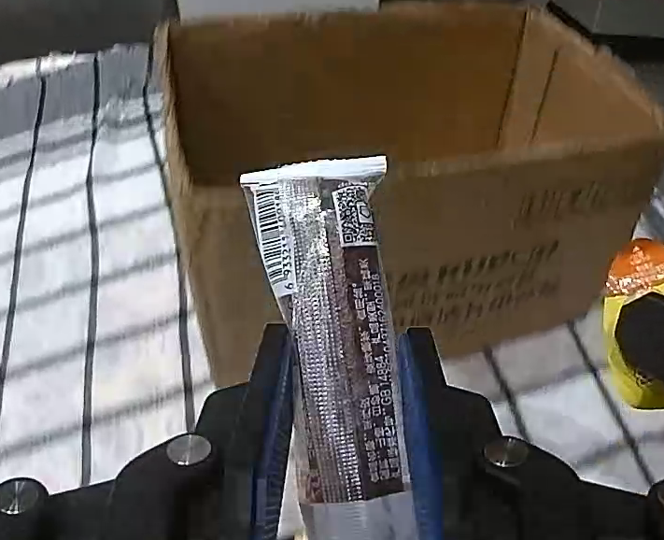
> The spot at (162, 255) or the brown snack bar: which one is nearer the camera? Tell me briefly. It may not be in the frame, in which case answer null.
Should be the brown snack bar.
